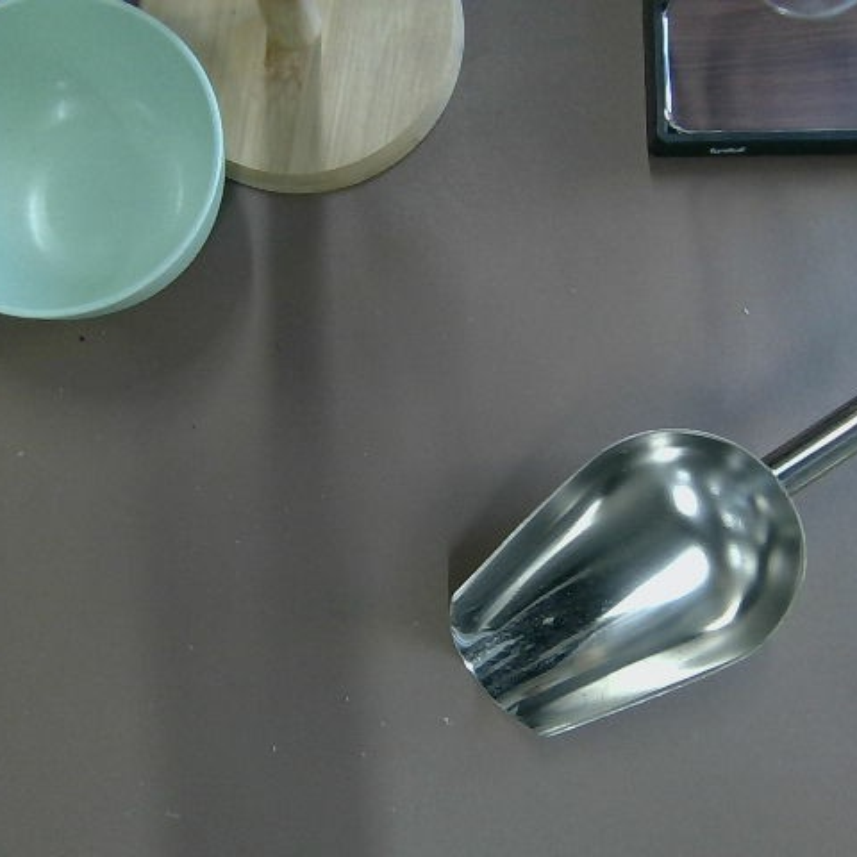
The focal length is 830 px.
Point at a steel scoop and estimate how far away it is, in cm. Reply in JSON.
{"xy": [656, 570], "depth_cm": 33.4}
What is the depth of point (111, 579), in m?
0.364
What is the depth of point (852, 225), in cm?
37.6
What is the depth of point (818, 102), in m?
0.376
